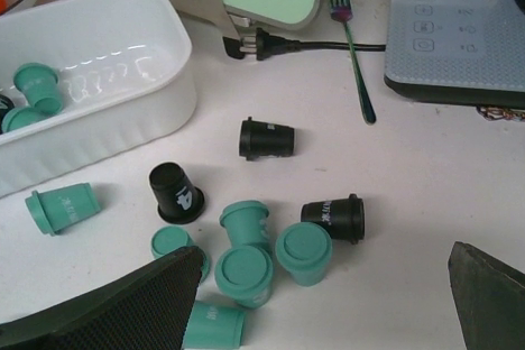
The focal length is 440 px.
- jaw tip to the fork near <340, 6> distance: 0.412 m
